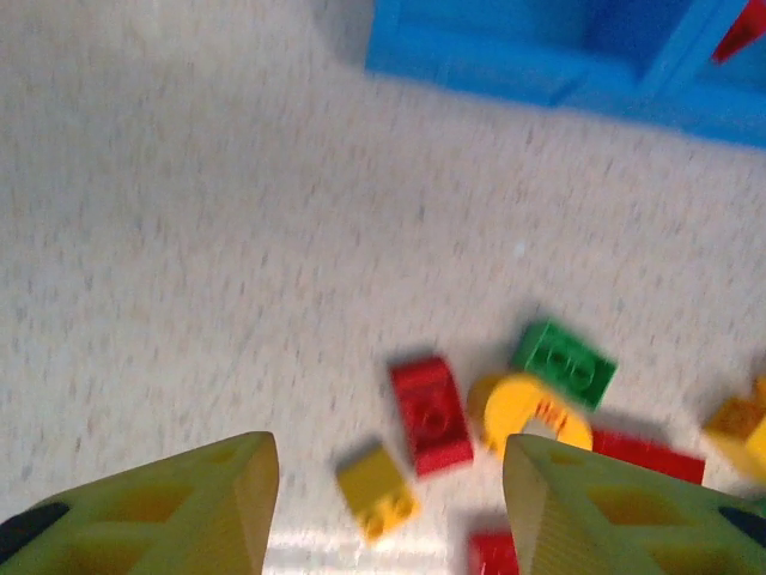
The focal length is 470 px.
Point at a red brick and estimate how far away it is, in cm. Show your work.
Location: (431, 413)
Edges: (417, 358), (446, 468)
Span in pixels = sqrt((446 - 417)^2 + (468 - 358)^2) = 114 px
Real span ≈ 5.9 cm
Depth = focal length * real span / span in pixels = 470 * 5.9 / 114 = 24.3 cm
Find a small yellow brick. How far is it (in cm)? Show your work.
Location: (377, 489)
Edges: (352, 454), (395, 524)
Span in pixels = sqrt((395 - 352)^2 + (524 - 454)^2) = 82 px
Real span ≈ 4.3 cm
Depth = focal length * real span / span in pixels = 470 * 4.3 / 82 = 24.6 cm
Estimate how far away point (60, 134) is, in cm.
25.0
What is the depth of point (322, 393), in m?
0.255
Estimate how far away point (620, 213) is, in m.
0.292
